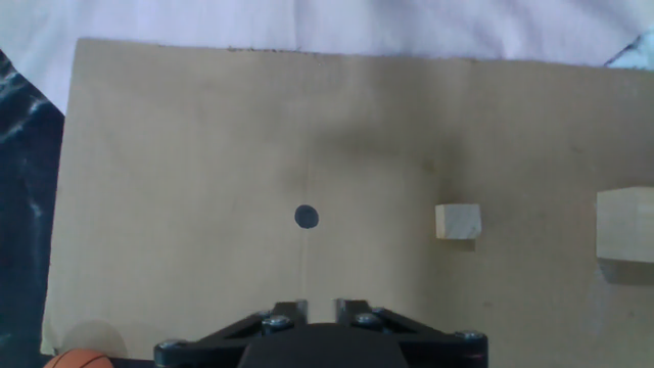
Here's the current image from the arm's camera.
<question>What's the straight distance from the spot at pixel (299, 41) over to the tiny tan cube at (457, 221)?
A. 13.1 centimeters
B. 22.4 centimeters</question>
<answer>B</answer>
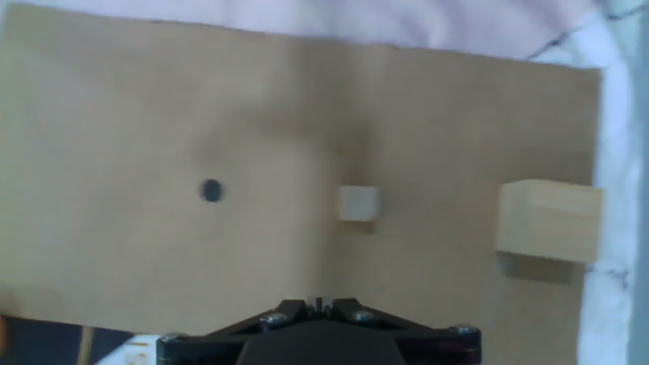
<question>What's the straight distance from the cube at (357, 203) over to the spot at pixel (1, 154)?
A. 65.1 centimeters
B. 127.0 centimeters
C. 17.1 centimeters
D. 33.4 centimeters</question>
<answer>D</answer>
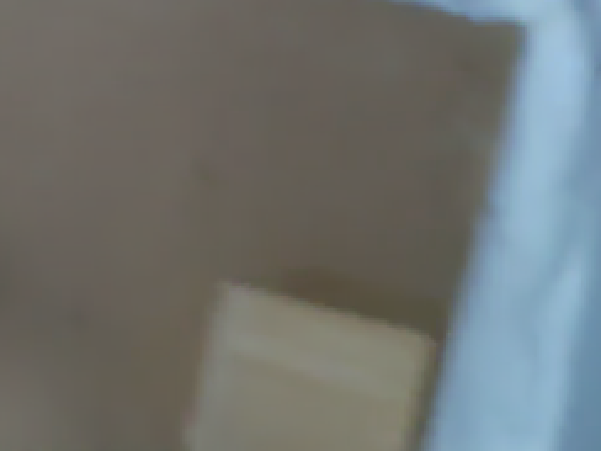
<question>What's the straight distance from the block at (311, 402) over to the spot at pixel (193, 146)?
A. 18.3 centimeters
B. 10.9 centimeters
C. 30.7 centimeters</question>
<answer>B</answer>
